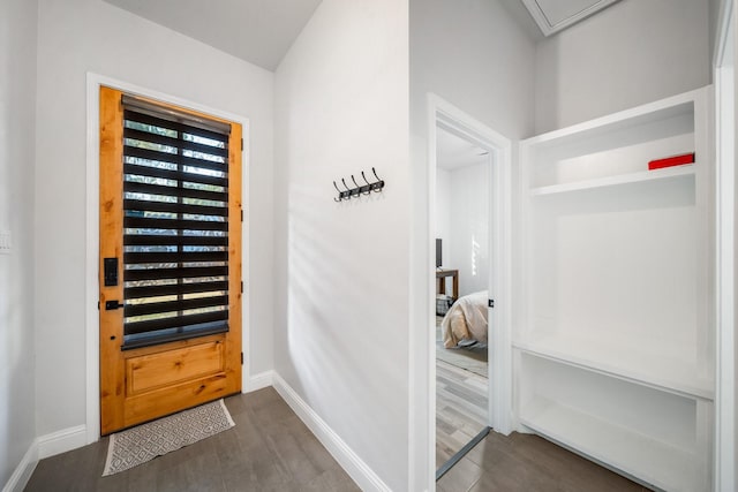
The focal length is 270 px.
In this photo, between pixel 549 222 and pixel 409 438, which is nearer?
pixel 409 438

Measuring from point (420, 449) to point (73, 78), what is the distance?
3018 mm

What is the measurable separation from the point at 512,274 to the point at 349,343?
4.11 feet

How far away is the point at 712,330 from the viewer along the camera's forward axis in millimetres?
1293

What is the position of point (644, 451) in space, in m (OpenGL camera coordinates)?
(1.58, -1.18, -1.57)

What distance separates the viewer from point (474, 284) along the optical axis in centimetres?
558

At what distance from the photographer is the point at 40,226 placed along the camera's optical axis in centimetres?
167

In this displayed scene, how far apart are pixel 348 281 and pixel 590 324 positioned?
5.46 ft

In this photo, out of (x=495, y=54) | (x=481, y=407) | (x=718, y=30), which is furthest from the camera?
(x=481, y=407)

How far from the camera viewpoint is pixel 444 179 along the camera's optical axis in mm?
5922

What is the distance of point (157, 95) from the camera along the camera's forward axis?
2.04 m

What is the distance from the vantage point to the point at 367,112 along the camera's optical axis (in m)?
1.49

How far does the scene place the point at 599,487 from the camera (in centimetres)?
149

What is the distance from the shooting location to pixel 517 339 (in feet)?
6.34

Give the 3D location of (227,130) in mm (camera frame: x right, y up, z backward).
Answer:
(-1205, 984, -2334)

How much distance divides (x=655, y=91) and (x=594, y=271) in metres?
1.13

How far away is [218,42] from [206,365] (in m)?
2.65

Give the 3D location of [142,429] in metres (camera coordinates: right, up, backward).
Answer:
(-1.60, -1.30, -1.94)

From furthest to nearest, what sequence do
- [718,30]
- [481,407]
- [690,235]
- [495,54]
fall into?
1. [481,407]
2. [495,54]
3. [690,235]
4. [718,30]

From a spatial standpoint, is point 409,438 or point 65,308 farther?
point 65,308

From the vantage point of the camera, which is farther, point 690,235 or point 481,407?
point 481,407

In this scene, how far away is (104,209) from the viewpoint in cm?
185

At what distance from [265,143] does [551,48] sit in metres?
2.47
